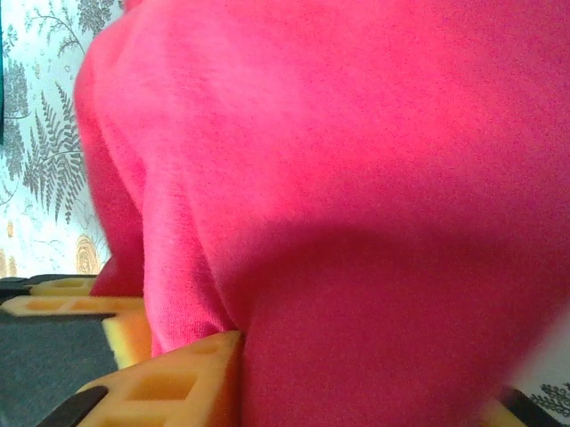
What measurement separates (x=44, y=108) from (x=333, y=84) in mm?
265

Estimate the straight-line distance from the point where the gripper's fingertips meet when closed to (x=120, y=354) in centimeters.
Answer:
5.2

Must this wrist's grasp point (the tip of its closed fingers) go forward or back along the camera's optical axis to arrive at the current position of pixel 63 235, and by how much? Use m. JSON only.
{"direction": "forward", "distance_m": 0.152}

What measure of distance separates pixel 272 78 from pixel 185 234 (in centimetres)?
4.8

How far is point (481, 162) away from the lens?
68 millimetres

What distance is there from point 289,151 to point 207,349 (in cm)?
5.1

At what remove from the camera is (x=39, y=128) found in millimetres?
266

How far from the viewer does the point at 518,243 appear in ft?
0.216

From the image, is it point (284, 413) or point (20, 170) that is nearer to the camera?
point (284, 413)

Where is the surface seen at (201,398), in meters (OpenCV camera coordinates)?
(-0.015, 0.032, 0.059)

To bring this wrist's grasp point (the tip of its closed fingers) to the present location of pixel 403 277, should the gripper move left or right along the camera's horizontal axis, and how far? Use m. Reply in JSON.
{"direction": "right", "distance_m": 0.024}

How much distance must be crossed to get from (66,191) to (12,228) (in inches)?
5.67

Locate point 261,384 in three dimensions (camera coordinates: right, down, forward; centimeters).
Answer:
(-0.5, 3.4, 6.9)

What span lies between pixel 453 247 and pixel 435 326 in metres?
0.016

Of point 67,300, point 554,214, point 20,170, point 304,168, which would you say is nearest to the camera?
point 554,214

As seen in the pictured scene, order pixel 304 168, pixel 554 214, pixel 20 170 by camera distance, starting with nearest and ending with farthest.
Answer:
pixel 554 214 → pixel 304 168 → pixel 20 170

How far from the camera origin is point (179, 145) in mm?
98

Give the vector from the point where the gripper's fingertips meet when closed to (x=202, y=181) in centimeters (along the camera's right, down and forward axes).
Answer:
(-2.4, -4.4, 0.1)

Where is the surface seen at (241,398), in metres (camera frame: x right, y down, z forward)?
(-0.010, 0.040, 0.074)

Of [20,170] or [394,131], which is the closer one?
[394,131]

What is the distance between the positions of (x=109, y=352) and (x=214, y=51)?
0.092 meters

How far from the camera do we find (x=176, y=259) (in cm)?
9.5

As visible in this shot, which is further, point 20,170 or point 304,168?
point 20,170

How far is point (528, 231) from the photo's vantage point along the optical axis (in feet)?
0.214

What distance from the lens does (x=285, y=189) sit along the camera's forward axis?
8.7 cm

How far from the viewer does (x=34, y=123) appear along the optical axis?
27.2cm

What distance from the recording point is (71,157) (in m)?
0.229
